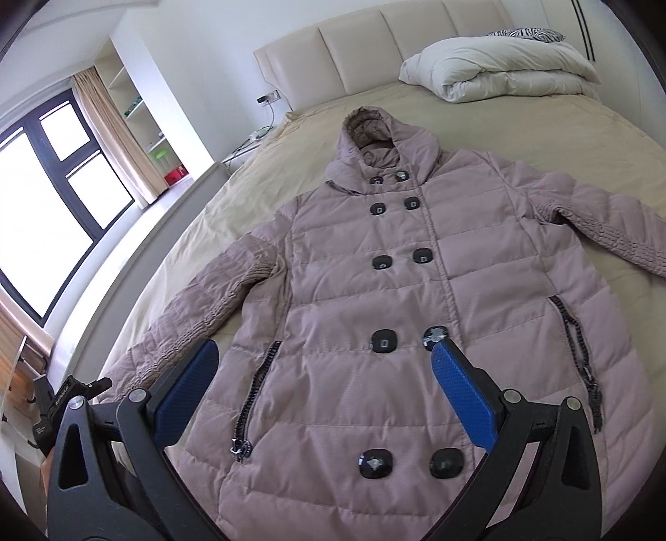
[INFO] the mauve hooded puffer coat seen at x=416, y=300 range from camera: 245 mm
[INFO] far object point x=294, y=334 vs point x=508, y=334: point x=294, y=334
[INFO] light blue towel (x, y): light blue towel not found
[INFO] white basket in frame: false
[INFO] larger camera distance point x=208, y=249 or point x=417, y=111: point x=417, y=111
